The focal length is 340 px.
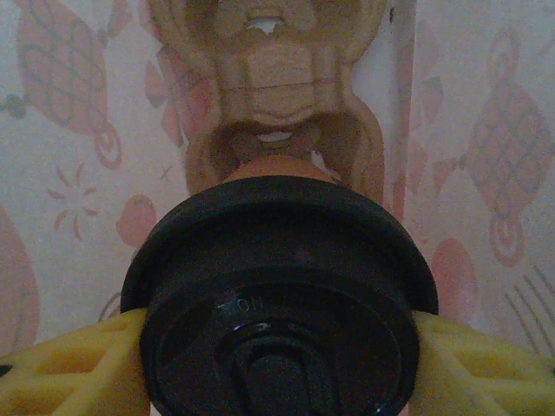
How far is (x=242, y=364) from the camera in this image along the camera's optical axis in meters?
0.075

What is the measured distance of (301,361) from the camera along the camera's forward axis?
2.89 inches

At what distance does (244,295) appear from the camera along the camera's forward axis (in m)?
0.070

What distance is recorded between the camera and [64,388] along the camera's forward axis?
57 mm

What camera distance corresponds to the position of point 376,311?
0.233 ft

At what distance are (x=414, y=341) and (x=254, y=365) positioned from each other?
0.036 m

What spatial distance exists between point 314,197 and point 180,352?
1.79 inches

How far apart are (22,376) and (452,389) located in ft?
0.266

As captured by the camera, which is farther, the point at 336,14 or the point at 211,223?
the point at 336,14

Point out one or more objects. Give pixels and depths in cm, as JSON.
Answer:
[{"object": "takeout coffee", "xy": [277, 287], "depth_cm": 6.9}]

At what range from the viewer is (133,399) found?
78 mm

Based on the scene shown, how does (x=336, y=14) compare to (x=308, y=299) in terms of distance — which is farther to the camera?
(x=336, y=14)

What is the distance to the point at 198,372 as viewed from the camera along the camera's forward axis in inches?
3.04

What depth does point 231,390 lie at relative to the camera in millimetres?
78

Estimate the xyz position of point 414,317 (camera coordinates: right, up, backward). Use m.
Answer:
(0.036, -0.028, -0.087)

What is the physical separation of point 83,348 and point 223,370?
0.098ft

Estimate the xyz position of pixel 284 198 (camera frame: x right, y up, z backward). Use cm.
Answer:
(0.2, 0.2, -7.5)
